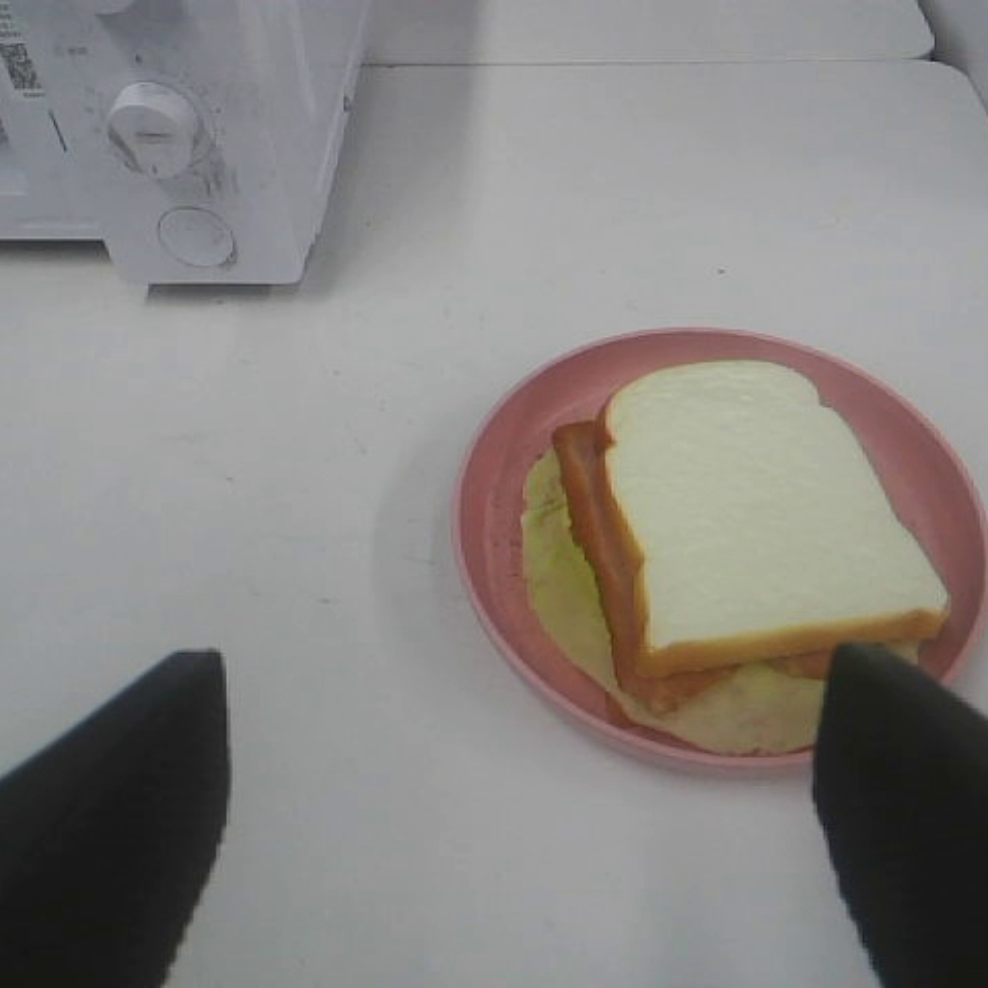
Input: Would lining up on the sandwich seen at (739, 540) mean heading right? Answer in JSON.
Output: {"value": true}
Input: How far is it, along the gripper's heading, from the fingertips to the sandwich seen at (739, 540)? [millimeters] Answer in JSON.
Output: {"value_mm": 230}
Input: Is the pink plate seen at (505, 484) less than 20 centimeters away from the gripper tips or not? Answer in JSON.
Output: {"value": false}
